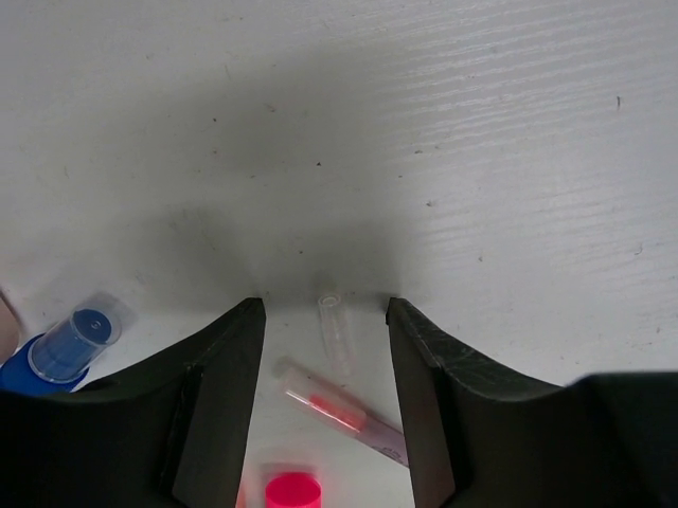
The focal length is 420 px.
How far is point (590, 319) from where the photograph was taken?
15.4cm

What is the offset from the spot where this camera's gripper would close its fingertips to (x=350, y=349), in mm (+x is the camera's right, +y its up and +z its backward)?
(9, -18, -11)

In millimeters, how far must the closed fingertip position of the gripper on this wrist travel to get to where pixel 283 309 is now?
16

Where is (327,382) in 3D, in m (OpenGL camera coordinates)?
(-0.006, -0.050, -0.169)

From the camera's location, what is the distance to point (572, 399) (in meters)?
0.037

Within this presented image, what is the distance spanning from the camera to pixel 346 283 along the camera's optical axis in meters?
0.146

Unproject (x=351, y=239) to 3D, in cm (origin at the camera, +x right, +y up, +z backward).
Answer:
(0.3, 0.7, -13.8)

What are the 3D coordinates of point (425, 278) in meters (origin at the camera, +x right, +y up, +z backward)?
(0.029, -0.007, -0.145)

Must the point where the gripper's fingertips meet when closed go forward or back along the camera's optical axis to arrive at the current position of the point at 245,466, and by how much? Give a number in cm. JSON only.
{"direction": "forward", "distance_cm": 4.6}

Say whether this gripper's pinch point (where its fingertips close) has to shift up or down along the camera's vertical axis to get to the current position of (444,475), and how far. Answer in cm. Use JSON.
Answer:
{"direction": "down", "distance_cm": 2.1}

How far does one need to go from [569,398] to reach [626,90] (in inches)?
4.52

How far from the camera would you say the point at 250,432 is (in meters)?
0.184

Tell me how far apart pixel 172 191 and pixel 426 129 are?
80 mm

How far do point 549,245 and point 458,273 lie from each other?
31mm

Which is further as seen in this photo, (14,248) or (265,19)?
(14,248)

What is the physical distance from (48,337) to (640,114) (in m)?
0.195

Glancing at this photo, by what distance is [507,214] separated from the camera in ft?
0.438

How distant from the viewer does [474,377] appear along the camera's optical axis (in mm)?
77

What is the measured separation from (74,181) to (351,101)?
0.088 m

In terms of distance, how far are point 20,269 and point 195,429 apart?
10.8cm

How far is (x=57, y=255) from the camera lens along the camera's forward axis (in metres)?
0.140

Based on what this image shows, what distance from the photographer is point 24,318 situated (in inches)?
5.99

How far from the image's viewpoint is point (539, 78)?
0.114 meters

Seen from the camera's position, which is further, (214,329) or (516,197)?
(516,197)

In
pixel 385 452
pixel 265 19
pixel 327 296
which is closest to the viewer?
pixel 265 19

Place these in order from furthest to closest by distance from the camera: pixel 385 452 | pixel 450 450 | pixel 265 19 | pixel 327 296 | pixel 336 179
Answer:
1. pixel 385 452
2. pixel 327 296
3. pixel 336 179
4. pixel 265 19
5. pixel 450 450
